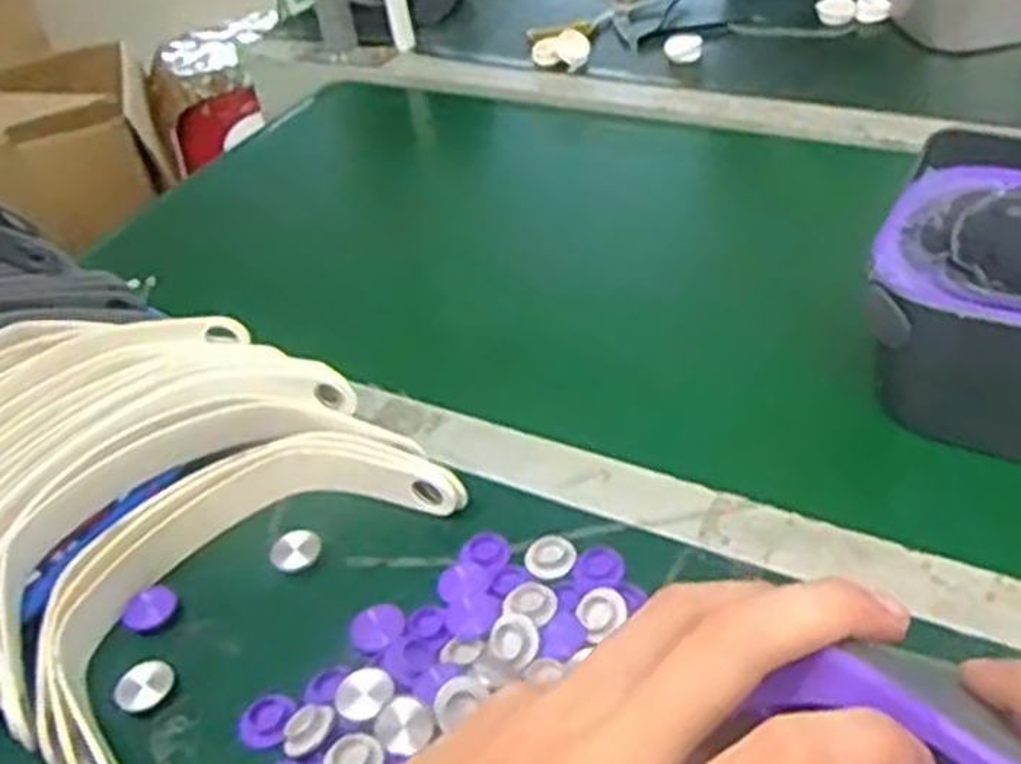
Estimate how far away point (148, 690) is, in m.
0.494
